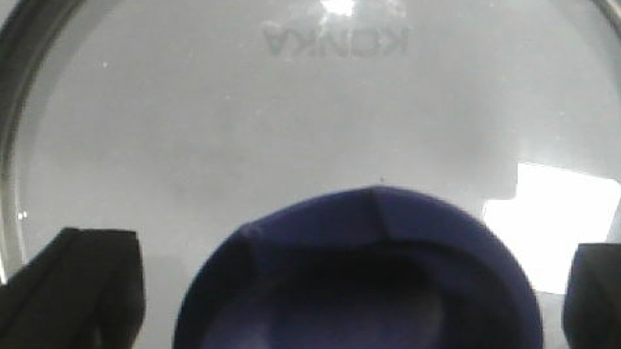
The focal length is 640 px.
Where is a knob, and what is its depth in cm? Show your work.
Location: (364, 340)
Edges: (175, 332), (541, 332)
Apparent size = 541 - 175 = 366 px
Physical size ≈ 6.0 cm
Depth = focal length * physical size / apparent size = 640 * 6.0 / 366 = 10.5 cm
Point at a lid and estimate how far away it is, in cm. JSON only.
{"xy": [331, 58], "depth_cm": 15.3}
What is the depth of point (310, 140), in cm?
15.7
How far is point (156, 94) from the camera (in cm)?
15.3
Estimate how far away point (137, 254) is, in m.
0.10
